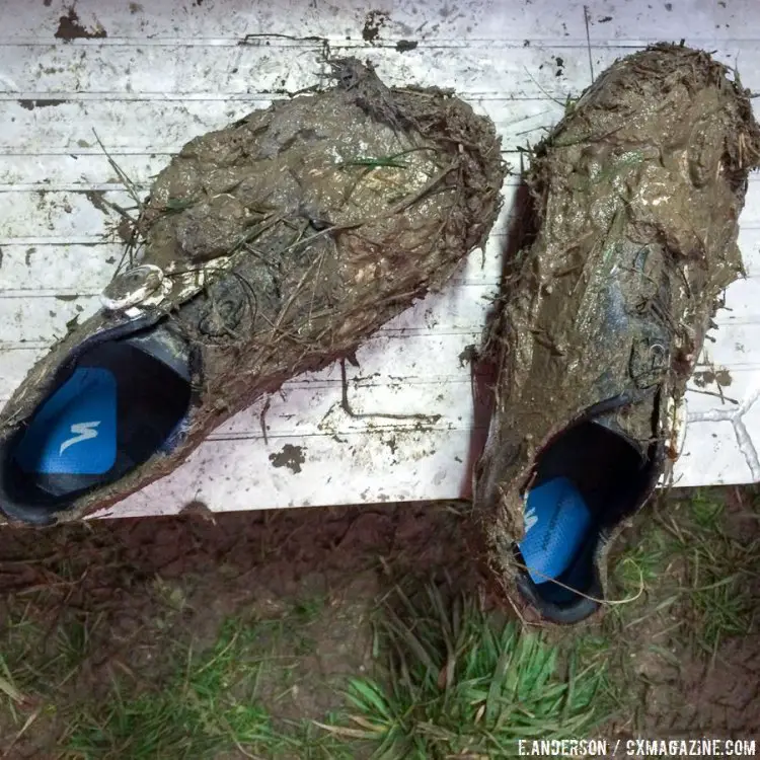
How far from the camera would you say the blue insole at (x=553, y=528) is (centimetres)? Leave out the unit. 59.1
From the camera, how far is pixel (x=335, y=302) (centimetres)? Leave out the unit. 56.9
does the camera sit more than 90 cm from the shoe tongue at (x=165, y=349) No.
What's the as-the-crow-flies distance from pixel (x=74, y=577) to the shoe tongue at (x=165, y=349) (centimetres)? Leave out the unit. 21.9
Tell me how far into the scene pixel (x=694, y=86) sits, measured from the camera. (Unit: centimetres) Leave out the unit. 58.1
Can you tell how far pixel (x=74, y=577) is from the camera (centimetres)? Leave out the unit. 67.9
